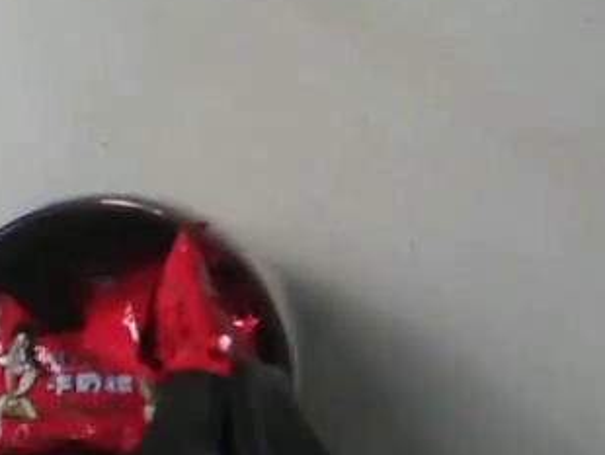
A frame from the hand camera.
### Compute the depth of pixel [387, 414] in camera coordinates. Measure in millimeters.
237 mm

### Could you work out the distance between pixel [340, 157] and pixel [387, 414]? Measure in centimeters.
6.4 cm

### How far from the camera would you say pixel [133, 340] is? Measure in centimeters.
16.3 cm

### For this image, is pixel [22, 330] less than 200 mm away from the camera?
yes

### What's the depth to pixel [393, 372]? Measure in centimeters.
23.8 cm

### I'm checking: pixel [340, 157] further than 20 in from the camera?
no

